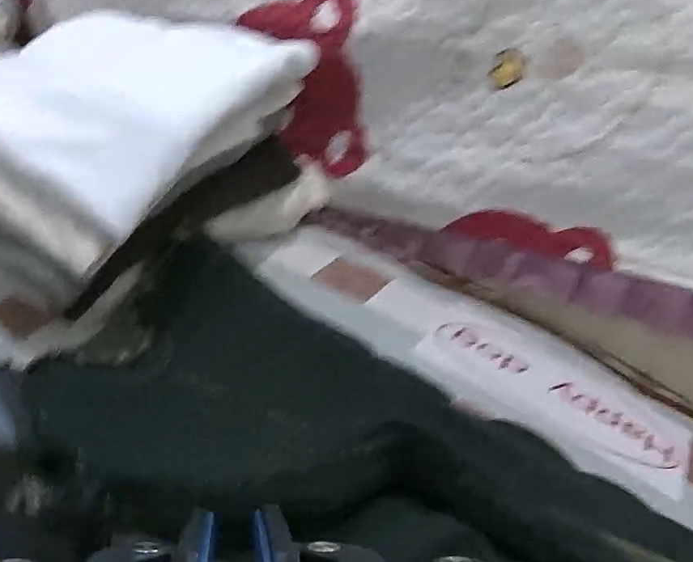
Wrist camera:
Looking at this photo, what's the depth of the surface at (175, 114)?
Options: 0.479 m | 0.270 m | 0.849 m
0.479 m
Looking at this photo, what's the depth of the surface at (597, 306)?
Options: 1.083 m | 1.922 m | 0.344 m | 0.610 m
0.610 m
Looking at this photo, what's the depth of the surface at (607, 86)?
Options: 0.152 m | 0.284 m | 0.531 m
0.531 m
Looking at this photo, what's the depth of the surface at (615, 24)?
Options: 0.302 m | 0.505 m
0.505 m
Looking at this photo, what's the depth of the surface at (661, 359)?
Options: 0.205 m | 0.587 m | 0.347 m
0.587 m
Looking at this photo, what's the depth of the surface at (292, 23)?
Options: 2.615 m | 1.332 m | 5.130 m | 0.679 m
0.679 m
